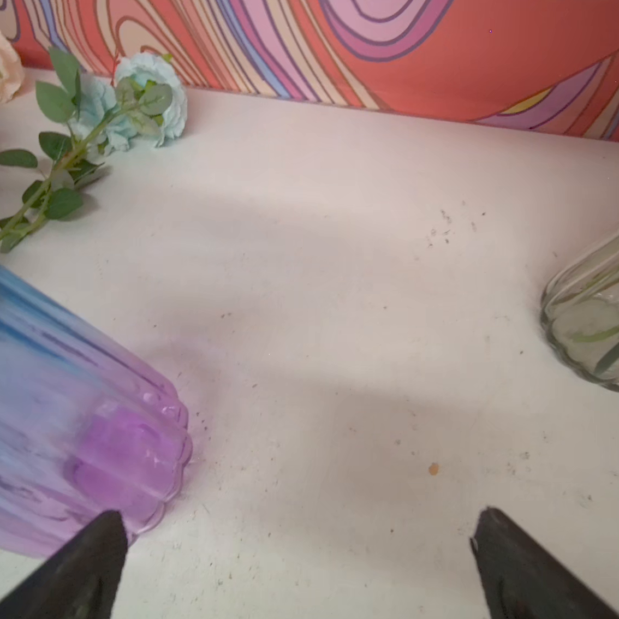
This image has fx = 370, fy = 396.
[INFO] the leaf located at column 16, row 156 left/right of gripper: left
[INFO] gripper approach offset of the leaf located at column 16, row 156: 32.7 centimetres
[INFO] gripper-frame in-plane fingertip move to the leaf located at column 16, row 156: left 27.0 centimetres, up 6.1 centimetres
